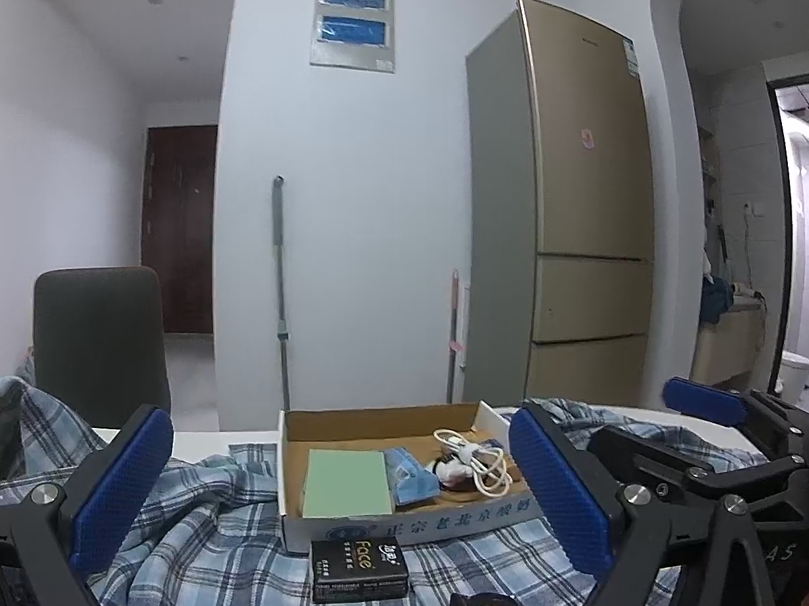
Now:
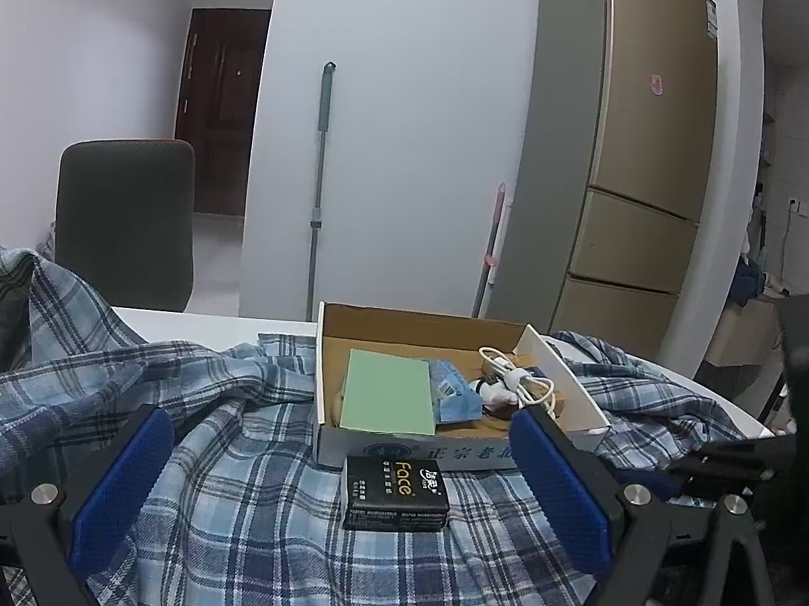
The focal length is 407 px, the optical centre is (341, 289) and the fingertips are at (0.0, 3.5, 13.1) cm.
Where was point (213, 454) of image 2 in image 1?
[192, 548]
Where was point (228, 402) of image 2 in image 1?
[202, 505]
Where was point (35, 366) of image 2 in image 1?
[30, 476]
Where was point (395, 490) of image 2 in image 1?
[356, 565]
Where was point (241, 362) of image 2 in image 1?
[212, 470]
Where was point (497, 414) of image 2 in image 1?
[455, 488]
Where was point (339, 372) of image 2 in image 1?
[301, 471]
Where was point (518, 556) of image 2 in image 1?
out of view
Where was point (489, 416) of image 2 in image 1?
[447, 491]
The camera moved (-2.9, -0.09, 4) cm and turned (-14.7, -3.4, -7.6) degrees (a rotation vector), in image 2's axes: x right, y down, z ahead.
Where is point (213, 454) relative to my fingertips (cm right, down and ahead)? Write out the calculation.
Same point in image 1: (192, 548)
Lens distortion: too large to triangulate
Depth ~ 24.7 cm
Right of the camera ~ -8.6 cm
Down from the camera ~ 11.1 cm
From the fingertips = (right, down, depth) - fingertips = (-8.6, 11.1, 24.7) - (0.0, 3.5, 13.1) = (-8.6, 7.6, 11.6) cm
Would closing now pinch that exact spot? no
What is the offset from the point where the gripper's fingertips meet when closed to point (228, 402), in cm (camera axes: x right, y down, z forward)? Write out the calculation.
Same point in image 1: (202, 505)
Lens distortion: too large to triangulate
Depth ~ 28.3 cm
Right of the camera ~ -8.3 cm
Down from the camera ~ 8.3 cm
From the fingertips = (right, down, depth) - fingertips = (-8.3, 8.3, 28.3) - (0.0, 3.5, 13.1) = (-8.3, 4.8, 15.2) cm
Would closing now pinch that exact spot? no
